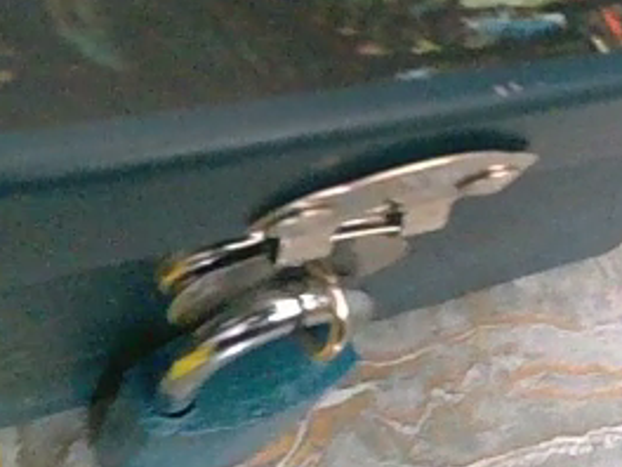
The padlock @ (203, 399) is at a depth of 96 mm.
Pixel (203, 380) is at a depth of 94 mm.
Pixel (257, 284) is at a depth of 87 mm.
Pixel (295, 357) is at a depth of 98 mm.
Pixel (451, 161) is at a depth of 69 mm.
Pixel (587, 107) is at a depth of 69 mm.
